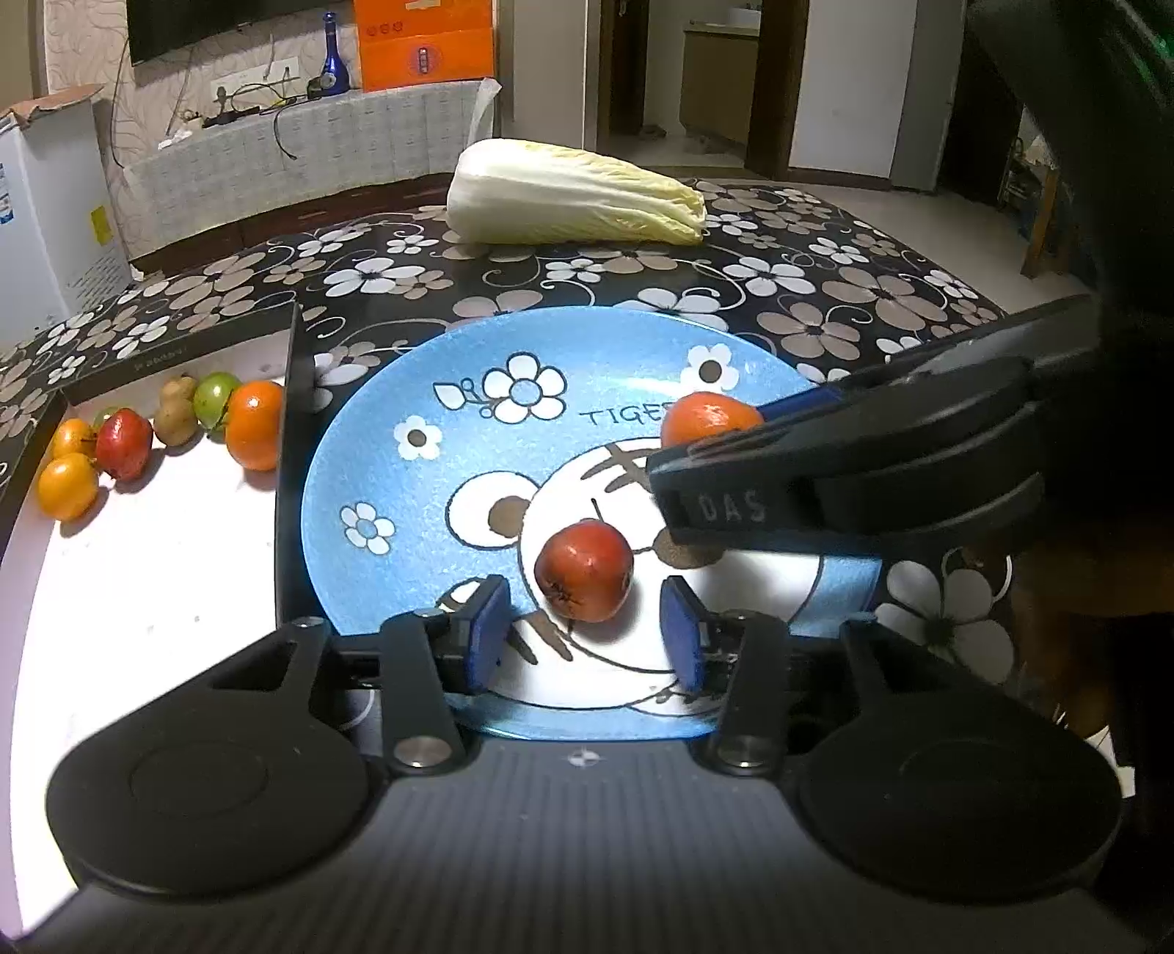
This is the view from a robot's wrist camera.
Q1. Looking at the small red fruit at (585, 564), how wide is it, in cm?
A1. I'd estimate 3 centimetres.

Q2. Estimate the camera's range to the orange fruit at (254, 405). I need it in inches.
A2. 8 inches from the camera.

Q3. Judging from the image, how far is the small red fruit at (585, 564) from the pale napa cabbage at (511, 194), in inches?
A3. About 12 inches.

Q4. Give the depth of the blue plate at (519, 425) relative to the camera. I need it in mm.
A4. Depth: 243 millimetres.

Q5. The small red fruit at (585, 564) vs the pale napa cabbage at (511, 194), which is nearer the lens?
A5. It looks like the small red fruit is nearer.

